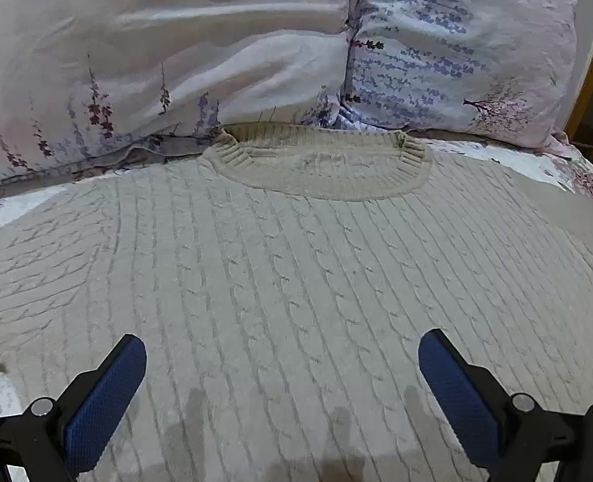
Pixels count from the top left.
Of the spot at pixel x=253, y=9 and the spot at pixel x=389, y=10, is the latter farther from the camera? Yep
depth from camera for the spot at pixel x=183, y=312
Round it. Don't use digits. Seventeen centimetres
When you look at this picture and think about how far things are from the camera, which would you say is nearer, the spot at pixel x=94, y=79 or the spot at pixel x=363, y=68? The spot at pixel x=94, y=79
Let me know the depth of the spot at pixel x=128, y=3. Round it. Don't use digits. Seventeen centimetres
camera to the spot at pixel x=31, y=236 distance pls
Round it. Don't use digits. Nineteen centimetres
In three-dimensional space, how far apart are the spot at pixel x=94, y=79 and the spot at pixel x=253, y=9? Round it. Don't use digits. Fourteen centimetres
